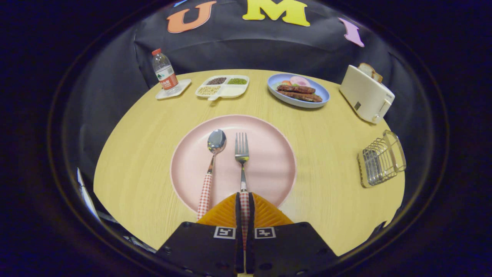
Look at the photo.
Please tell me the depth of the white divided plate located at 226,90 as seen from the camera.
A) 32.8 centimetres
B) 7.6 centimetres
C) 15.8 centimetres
A
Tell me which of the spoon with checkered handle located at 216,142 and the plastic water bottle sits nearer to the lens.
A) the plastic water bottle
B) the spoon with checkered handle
B
